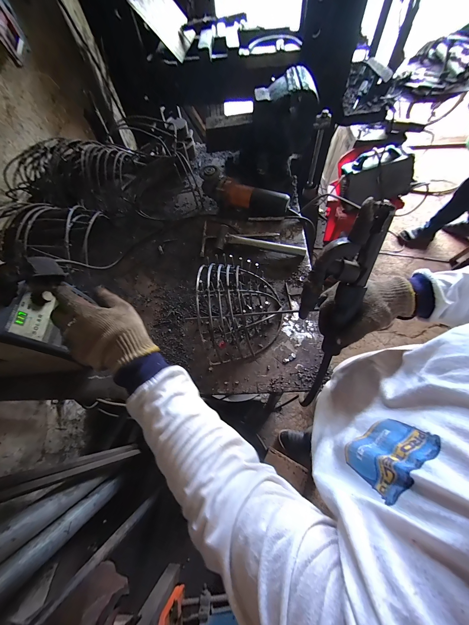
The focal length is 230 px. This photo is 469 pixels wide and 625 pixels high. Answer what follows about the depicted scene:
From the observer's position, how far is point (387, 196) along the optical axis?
56.90 inches

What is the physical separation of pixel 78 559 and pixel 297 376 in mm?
1323

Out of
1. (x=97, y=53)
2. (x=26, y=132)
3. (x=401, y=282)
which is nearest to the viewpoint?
(x=401, y=282)

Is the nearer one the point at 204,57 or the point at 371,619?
the point at 371,619

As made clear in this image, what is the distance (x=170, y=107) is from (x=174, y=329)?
4.558 ft

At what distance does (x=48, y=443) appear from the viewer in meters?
0.889

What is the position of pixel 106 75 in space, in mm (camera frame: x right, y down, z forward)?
(-658, -1218, 1193)

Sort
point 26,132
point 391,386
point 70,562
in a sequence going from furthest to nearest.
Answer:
1. point 70,562
2. point 26,132
3. point 391,386

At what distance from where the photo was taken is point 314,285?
321 millimetres

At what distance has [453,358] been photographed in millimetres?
231

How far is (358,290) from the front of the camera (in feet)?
1.058

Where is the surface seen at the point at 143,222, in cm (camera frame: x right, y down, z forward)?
(-27.9, -27.6, 71.2)

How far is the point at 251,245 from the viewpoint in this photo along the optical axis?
624 millimetres

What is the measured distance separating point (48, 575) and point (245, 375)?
47.36 inches

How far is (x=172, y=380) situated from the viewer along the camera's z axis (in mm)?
321

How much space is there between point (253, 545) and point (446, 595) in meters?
0.133

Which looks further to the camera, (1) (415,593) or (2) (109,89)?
(2) (109,89)

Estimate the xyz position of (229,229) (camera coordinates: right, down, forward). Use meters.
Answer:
(-0.015, -0.230, 0.645)

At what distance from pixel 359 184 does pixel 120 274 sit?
1.489 m

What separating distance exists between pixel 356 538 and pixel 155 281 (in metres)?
0.602

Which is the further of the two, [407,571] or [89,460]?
[89,460]

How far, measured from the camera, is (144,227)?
0.703 m

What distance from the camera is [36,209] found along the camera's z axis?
0.588 m
